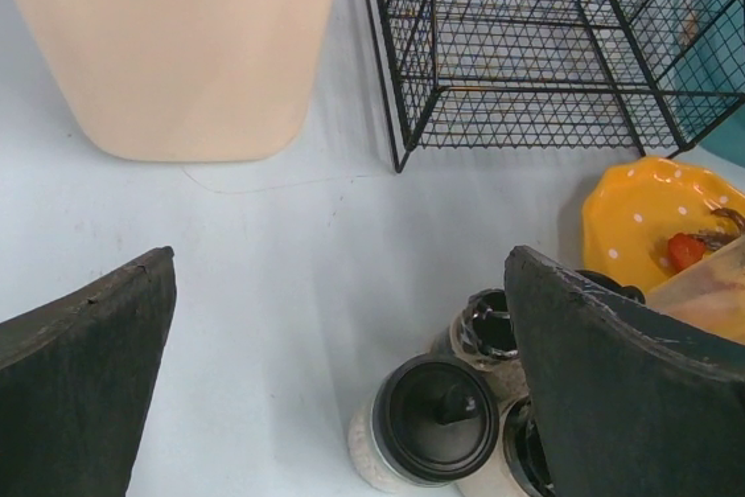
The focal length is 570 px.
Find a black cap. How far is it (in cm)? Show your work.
Position in the image: (436, 414)
Opposite edges: (379, 447), (491, 391)
Span in pixels = sqrt((491 - 379)**2 + (447 - 391)**2) = 125 px
Physical span ~ 6.4 cm
Distance = focal length * physical span / span in pixels = 570 * 6.4 / 125 = 29.2 cm
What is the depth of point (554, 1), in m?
0.62
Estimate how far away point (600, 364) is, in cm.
9.4
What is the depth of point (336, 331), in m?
0.41
